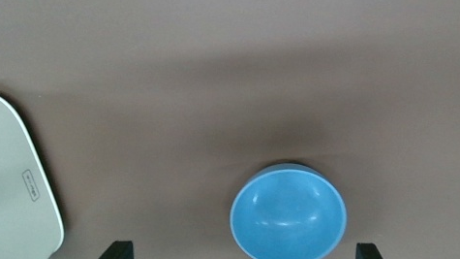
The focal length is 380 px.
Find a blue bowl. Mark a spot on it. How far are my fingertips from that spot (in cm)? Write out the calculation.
Where the fingertips would meet: pixel (246, 251), depth ≈ 16.4 cm
Blue bowl: pixel (288, 213), depth ≈ 47.9 cm
Ahead = object depth − fingertip depth = 47.9 − 16.4 = 31.5 cm
Right of the fingertips ≈ 3.3 cm
Down from the fingertips ≈ 7.1 cm
Straight-line distance = √(ahead² + right² + down²) = √(31.5² + 3.3² + 7.1²) = 32.5 cm
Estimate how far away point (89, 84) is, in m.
0.431
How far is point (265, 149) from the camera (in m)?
0.461
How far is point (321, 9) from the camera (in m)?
0.405
